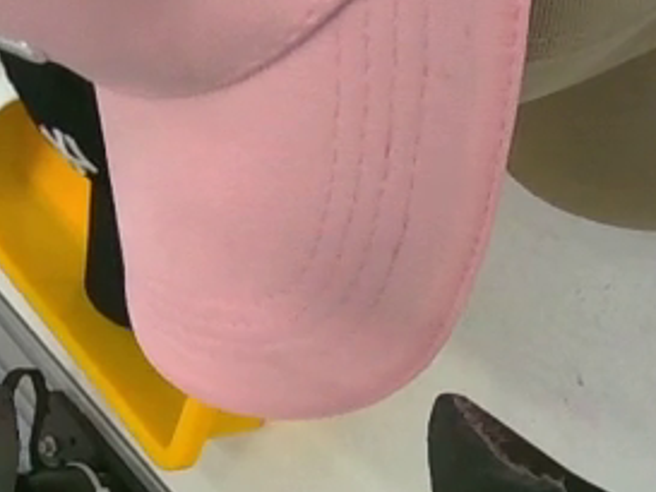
What is the depth value of point 92,205, in m? No need to be exact.
Answer: ~0.57 m
For this image, determine the depth of point 22,171. (in m) No need to be exact.
Answer: ~0.68 m
Does point 563,320 appear deeper in the image than point 613,22? Return a boolean.
Answer: true
How do point 212,358 and point 498,20 compare, which is closer to the camera?
Answer: point 498,20
distance from camera to point 94,205, in m? No need to be exact.
Answer: ~0.56 m
Determine the distance from point 563,320 to point 22,171. (in m) No need to be exact.
Answer: ~0.44 m
